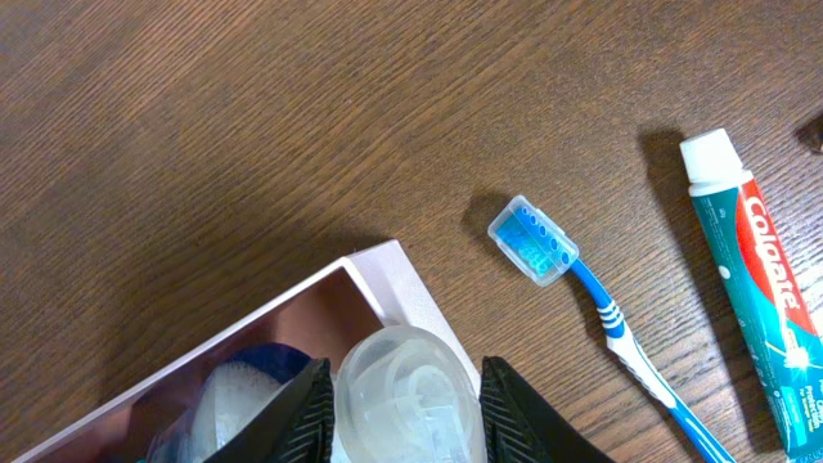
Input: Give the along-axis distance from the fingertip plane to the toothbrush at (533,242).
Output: around 8.6 cm
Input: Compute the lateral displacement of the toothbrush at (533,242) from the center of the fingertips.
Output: right: 5.1 cm
